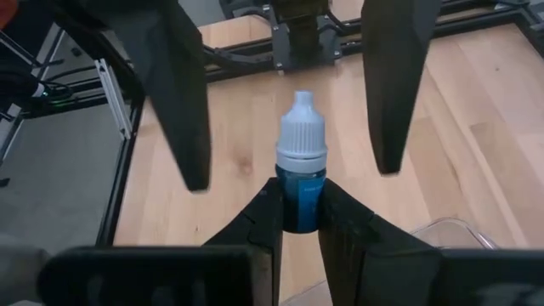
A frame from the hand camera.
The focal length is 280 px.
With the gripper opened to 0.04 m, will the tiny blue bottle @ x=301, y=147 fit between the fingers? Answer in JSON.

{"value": true}

